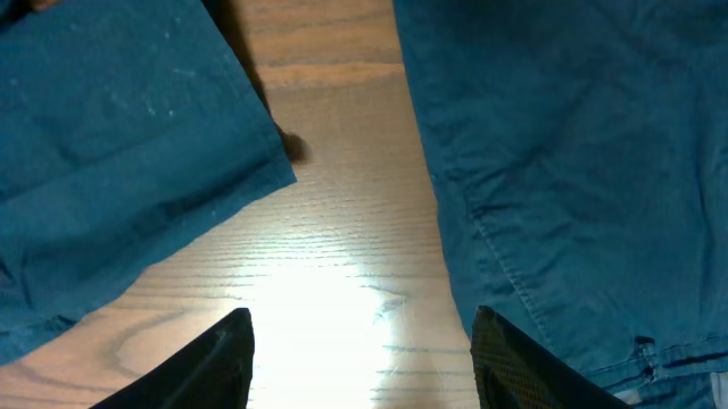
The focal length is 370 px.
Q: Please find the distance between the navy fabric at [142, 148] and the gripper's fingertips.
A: 11.2 in.
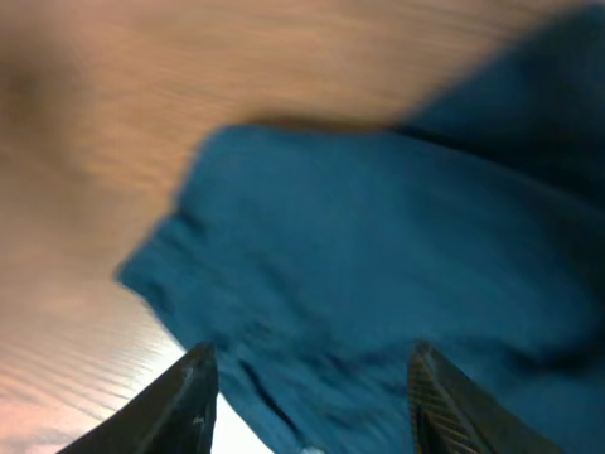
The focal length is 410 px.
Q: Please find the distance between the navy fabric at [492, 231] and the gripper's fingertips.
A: 9.2 in.
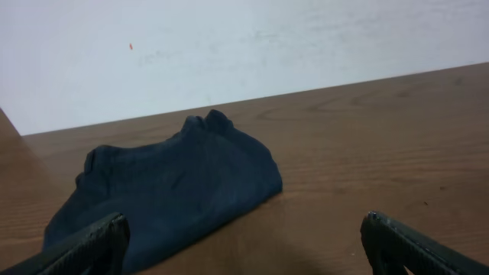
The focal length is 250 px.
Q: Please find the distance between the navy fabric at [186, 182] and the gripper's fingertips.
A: 9.3 in.
